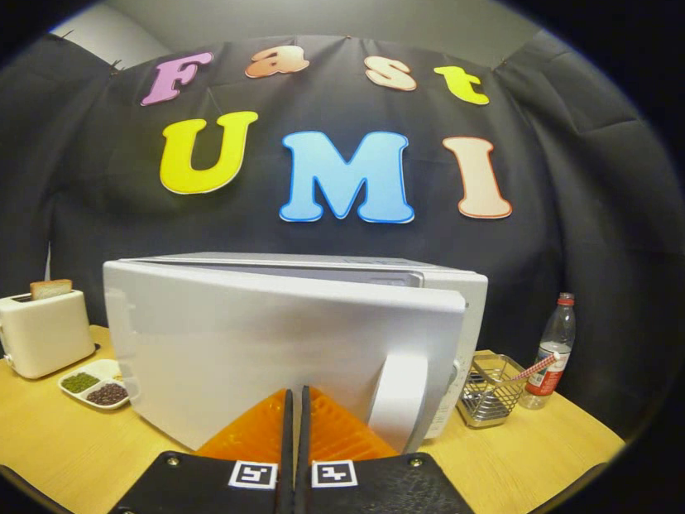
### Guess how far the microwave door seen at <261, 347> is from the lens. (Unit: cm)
13.3 cm.

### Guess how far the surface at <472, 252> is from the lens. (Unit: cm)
62.9 cm.

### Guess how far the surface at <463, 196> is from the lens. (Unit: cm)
65.2 cm.

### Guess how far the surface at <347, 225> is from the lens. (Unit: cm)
65.0 cm.

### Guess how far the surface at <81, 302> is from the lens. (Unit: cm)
32.2 cm.

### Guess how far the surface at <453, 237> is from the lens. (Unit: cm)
64.0 cm.

